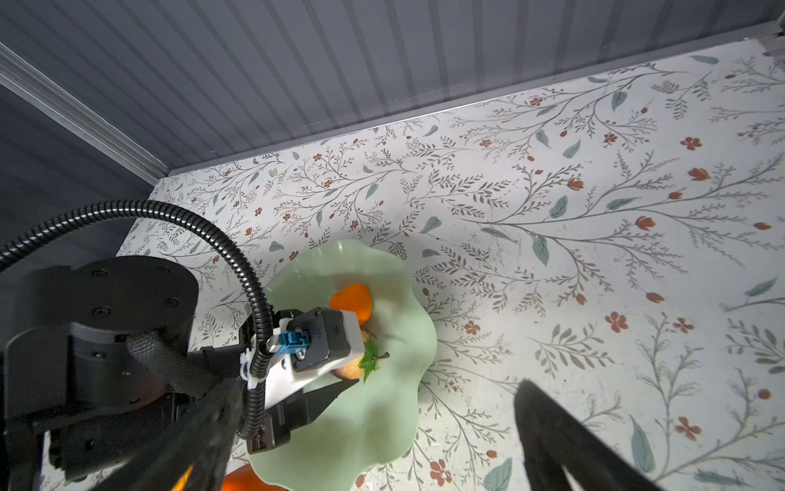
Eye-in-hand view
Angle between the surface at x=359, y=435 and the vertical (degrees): 32
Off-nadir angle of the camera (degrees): 33
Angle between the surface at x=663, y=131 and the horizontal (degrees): 0
